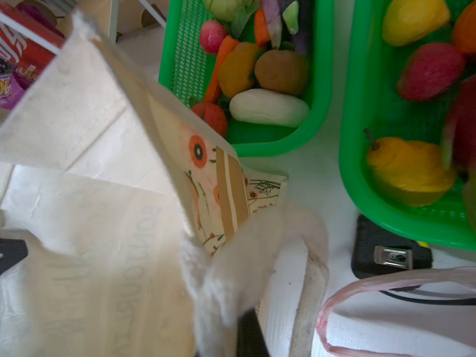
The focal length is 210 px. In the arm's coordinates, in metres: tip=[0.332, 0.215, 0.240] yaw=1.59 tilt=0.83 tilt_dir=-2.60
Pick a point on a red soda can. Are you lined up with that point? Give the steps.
Red soda can: at (0, 40)
Spot straight below the gripper: (306, 253)
Gap right in the image ≈ -0.313 m
Gap up in the image ≈ 0.251 m
Image right, in the arm's axes = (cos(yaw), sin(yaw)) = (cos(1.59), sin(1.59)) = (-0.019, 1.000)
Image up, in the arm's axes = (-sin(yaw), cos(yaw)) = (-1.000, -0.019)
Move = gap right × image right + gap up × image up = -0.313 × (-0.019, 1.000) + 0.251 × (-1.000, -0.019) = (-0.245, -0.318) m
Goal = tip + move = (0.332, 0.215) + (-0.245, -0.318) = (0.087, -0.103) m
Distance to move = √((-0.245)² + (-0.318)²) = 0.401 m
Lined up (within 0.02 m)? 0.401 ≥ 0.02, so no
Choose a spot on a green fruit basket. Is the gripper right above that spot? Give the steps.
Green fruit basket: at (185, 66)
Spot straight below the gripper: (306, 253)
Gap right in the image ≈ -0.178 m
Gap up in the image ≈ 0.307 m
Image right, in the arm's axes = (cos(yaw), sin(yaw)) = (cos(1.59), sin(1.59)) = (-0.019, 1.000)
Image up, in the arm's axes = (-sin(yaw), cos(yaw)) = (-1.000, -0.019)
Move = gap right × image right + gap up × image up = -0.178 × (-0.019, 1.000) + 0.307 × (-1.000, -0.019) = (-0.304, -0.184) m
Goal = tip + move = (0.332, 0.215) + (-0.304, -0.184) = (0.028, 0.031) m
Distance to move = √((-0.304)² + (-0.184)²) = 0.355 m
Lined up (within 0.02 m)? 0.355 ≥ 0.02, so no
